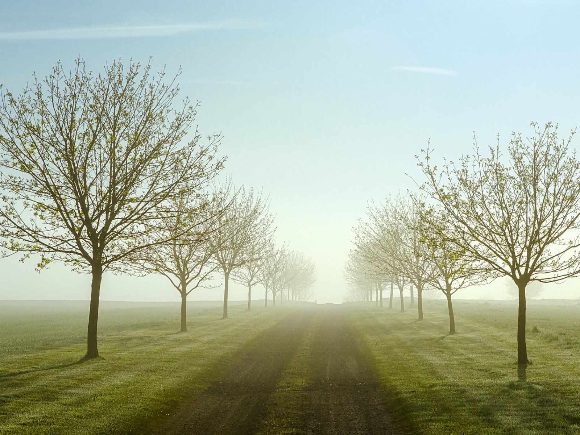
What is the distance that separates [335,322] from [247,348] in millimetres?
15726

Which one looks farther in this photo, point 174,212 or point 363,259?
point 363,259

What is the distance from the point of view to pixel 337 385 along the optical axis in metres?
14.0

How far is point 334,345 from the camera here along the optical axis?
2274 cm

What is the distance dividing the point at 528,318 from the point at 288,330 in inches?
872

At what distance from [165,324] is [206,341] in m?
12.1

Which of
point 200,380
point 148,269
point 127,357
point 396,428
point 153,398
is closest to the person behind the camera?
point 396,428

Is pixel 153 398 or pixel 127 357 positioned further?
pixel 127 357

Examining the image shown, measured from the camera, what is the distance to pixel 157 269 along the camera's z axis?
26.3 metres

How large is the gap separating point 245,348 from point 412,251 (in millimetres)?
21475

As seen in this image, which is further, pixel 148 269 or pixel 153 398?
pixel 148 269

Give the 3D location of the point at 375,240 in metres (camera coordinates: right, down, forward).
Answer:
(9.39, 2.60, 44.42)

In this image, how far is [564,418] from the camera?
31.6 feet

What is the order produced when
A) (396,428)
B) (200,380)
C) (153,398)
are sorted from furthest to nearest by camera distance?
(200,380)
(153,398)
(396,428)

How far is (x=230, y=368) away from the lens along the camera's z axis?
1668 centimetres

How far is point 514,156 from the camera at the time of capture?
1691 cm

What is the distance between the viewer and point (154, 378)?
13.8m

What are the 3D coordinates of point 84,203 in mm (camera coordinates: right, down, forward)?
(-8789, -573, 17291)

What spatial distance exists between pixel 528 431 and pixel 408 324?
940 inches

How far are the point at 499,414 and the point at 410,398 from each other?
247 cm

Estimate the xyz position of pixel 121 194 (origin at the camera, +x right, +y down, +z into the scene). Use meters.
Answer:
(-7.45, -1.01, 17.91)

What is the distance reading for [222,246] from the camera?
32837 mm

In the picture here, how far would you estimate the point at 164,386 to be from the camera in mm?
12891
